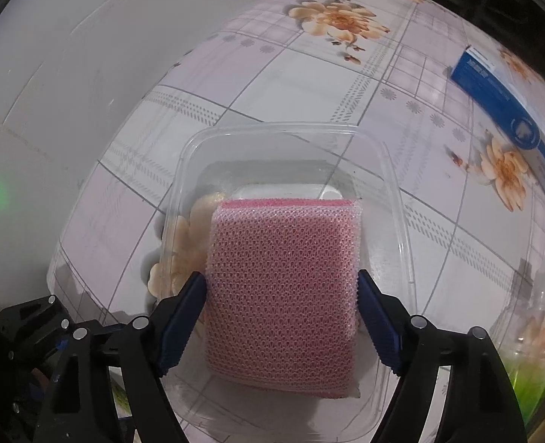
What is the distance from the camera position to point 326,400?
10.2 centimetres

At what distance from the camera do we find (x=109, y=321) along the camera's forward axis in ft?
0.413

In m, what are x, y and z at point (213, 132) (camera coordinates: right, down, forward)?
(-0.042, -0.061, 0.149)

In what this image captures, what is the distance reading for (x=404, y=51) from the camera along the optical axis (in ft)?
0.515

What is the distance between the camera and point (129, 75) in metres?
0.171

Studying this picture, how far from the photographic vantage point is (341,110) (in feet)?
0.473

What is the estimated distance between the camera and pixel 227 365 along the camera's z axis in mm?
98

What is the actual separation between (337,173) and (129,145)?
0.160 meters

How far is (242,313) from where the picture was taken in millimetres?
100

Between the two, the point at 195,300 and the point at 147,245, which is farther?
the point at 147,245

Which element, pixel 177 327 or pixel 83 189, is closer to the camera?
pixel 177 327

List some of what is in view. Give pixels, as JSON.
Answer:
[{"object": "clear plastic bottle", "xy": [541, 317]}, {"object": "clear plastic container", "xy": [397, 211]}, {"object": "pink mesh sponge", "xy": [282, 290]}]

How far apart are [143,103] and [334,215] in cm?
18.7

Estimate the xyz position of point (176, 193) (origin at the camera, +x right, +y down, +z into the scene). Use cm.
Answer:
(-6.3, -1.8, 14.2)

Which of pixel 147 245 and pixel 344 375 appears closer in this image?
pixel 344 375

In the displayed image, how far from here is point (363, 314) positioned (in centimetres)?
9.3

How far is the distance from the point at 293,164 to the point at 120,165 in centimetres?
13.6

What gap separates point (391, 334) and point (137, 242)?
152mm
